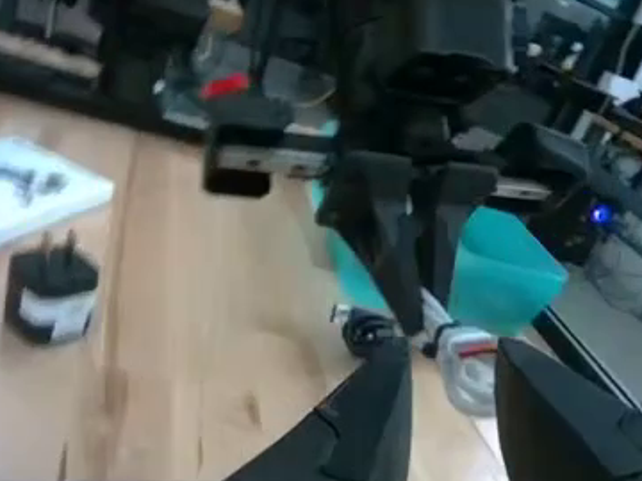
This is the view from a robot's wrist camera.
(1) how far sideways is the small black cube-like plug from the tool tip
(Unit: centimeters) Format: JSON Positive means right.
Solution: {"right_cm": -17.9}
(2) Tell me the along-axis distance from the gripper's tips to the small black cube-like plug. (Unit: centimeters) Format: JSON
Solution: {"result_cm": 15.9}
